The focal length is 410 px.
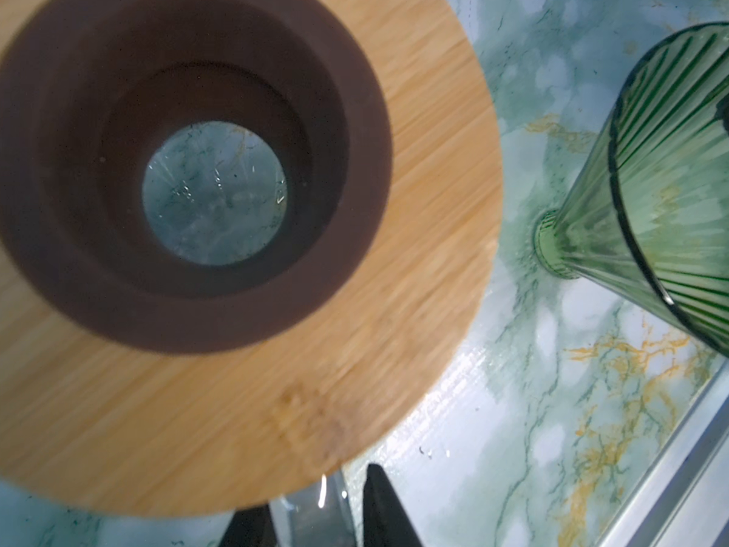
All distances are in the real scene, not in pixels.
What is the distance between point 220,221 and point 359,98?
4.46 inches

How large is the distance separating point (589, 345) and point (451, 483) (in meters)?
0.086

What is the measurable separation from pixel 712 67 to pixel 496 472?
0.154 meters

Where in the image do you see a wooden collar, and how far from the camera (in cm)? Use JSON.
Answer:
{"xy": [151, 407], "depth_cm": 5.2}

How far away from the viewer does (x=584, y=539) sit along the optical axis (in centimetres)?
18.8

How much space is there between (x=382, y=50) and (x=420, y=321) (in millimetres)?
43

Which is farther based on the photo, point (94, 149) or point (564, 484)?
point (564, 484)

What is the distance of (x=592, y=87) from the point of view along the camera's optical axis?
0.219 meters

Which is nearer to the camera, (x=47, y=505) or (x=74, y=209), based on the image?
(x=74, y=209)

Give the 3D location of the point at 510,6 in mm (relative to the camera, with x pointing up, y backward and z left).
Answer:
(128, -213, -73)

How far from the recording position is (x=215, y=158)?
0.540 feet

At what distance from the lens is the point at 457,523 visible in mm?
174

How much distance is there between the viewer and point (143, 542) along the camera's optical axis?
14.3 centimetres

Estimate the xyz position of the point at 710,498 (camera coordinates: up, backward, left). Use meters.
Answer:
(-0.093, -0.206, -0.151)

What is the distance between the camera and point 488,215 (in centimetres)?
7.0

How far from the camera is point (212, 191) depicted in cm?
16.3

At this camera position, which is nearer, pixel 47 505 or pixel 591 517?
pixel 47 505

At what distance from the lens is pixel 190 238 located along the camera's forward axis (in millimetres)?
159
